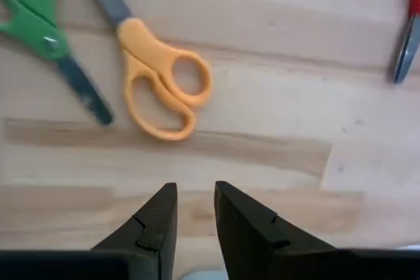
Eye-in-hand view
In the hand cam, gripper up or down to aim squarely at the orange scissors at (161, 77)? In the picture, up.
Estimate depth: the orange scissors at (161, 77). Maybe 0.163 meters.
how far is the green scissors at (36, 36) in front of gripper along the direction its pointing 0.057 meters ahead.
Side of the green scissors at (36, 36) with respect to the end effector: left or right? That's left.
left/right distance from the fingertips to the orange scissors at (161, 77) 0.017 meters left or so.
